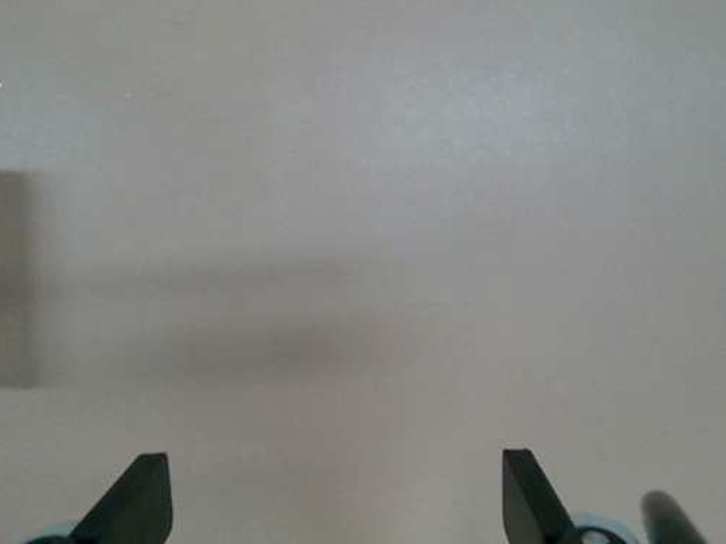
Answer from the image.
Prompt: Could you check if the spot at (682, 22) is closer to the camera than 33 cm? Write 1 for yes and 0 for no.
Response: 0

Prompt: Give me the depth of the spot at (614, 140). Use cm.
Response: Roughly 60.5 cm from the viewpoint.

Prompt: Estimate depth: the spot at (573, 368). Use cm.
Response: It's 65.0 cm away.

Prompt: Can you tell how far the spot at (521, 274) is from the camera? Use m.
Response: Approximately 0.634 m.

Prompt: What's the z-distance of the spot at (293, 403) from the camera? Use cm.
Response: It's 66.9 cm away.

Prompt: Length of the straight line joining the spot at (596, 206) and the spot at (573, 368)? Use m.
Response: It's about 0.188 m.

